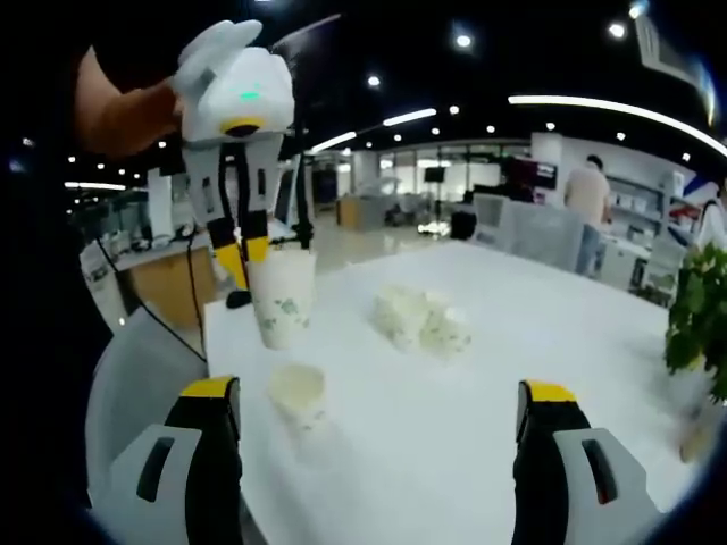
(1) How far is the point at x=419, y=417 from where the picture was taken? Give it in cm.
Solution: Approximately 27.9 cm.
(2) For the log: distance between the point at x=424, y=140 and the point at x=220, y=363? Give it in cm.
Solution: Approximately 636.6 cm.
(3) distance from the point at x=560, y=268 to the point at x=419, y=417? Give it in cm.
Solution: The distance is about 94.7 cm.
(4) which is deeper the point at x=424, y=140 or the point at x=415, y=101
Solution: The point at x=424, y=140, I'd say.
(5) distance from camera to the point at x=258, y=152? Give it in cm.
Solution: It's 14.9 cm away.
